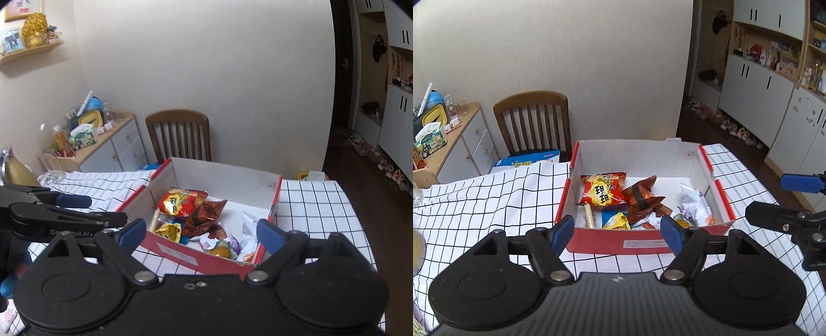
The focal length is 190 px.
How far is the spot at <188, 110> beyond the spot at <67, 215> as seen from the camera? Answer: approximately 94.2 cm
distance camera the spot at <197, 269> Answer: approximately 32.9 cm
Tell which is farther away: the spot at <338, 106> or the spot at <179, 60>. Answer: the spot at <338, 106>
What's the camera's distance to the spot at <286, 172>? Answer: approximately 127.5 cm
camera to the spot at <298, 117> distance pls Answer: approximately 102.6 cm
